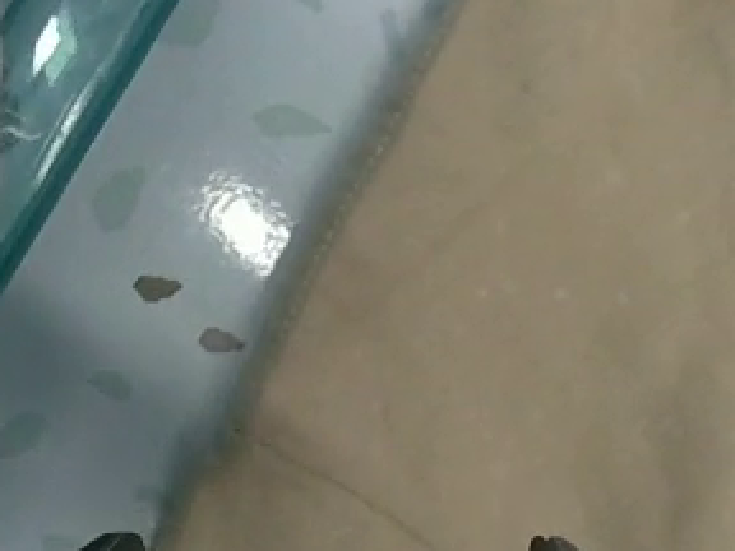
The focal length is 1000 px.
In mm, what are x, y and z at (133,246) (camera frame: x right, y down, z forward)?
(-45, -5, 194)

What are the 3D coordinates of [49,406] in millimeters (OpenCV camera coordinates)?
(-61, 25, 190)

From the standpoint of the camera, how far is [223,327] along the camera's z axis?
200 mm

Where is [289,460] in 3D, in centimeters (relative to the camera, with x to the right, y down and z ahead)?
(-1.6, 3.9, 20.5)

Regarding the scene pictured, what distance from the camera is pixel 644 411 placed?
0.759 ft

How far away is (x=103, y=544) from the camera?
135 millimetres

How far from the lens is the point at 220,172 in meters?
0.199

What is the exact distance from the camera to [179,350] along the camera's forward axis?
0.647ft

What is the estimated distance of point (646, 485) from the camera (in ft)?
0.763

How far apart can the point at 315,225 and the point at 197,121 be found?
31mm

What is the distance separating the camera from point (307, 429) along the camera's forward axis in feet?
0.676

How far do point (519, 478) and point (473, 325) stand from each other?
0.037m

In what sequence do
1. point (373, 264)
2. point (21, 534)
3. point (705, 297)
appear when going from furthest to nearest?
point (705, 297) > point (373, 264) > point (21, 534)

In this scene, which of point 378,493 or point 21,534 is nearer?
point 21,534

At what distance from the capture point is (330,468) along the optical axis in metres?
0.208

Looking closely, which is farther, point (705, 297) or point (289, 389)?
point (705, 297)

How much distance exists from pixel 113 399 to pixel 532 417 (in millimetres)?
92

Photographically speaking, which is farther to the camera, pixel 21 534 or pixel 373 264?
pixel 373 264

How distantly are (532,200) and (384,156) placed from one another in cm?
3.5

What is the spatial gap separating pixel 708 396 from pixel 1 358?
16.0 cm

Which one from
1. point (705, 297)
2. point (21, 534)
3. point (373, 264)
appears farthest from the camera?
point (705, 297)

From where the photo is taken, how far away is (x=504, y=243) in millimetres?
218

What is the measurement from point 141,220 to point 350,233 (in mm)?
42
